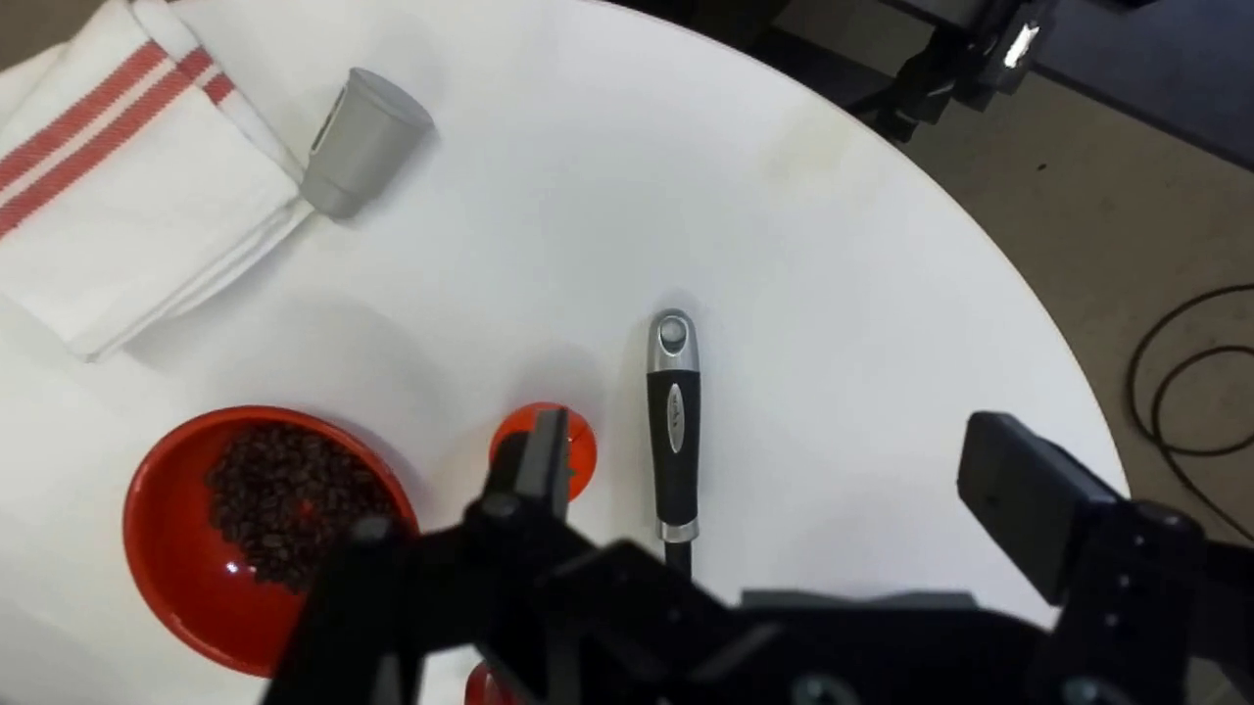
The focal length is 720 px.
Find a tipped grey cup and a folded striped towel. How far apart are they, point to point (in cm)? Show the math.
Tipped grey cup: pixel (363, 147), depth ~ 37.3 cm
Folded striped towel: pixel (148, 195), depth ~ 36.5 cm
Difference across the image ~ 11.0 cm
Depth difference = 37.3 - 36.5 = 0.8 cm
Total distance = sqrt(difference across the image**2 + depth difference**2) = sqrt(11.0**2 + 0.8**2) = 11.0 cm
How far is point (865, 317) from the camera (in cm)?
40.1
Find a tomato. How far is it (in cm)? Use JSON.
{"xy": [583, 456], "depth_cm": 38.6}
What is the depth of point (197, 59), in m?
0.38
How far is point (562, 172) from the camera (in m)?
0.39
